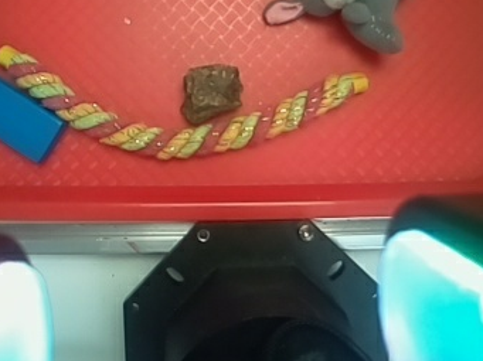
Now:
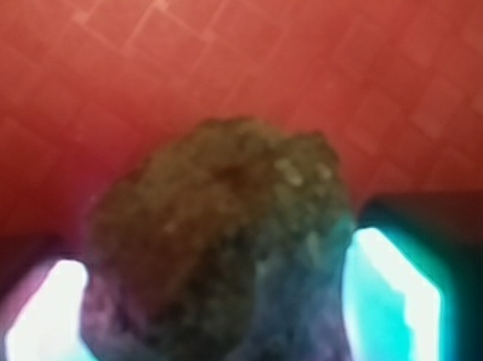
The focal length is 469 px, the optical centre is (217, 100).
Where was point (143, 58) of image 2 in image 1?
[196, 48]
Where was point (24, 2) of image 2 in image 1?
[172, 31]
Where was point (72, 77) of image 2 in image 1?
[179, 49]
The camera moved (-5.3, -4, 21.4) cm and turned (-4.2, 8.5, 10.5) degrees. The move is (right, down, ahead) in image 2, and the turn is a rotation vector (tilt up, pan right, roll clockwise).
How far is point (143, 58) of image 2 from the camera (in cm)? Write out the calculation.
Match in image 1: (196, 48)
Lens distortion: small
Corrected for the turn = (196, 48) rotated by (4.2, -8.5, -10.5) degrees = (112, 23)
Disparity in y = 23 - 58 = -35 px
Pixels from centre = 23 - 100 = -77 px
Depth = (focal length * move down - pixels from centre * move ahead) / disparity = (469 * (-4) - (-77) * 21.4) / (-35) = (-1876 - (-1647.8)) / (-35) = -228.2 / (-35) = 6.5 cm
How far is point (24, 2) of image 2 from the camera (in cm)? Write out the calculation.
Match in image 1: (172, 31)
Lens distortion: small
Corrected for the turn = (172, 31) rotated by (4.2, -8.5, -10.5) degrees = (84, 9)
Disparity in x = 84 - 24 = 60 px
Pixels from centre = 84 - 217 = -133 px
Depth = (focal length * move right - pixels from centre * move ahead) / disparity = (469 * (-5.3) - (-133) * 21.4) / 60 = (-2485.7 - (-2846.2)) / 60 = 360.5 / 60 = 6.0 cm
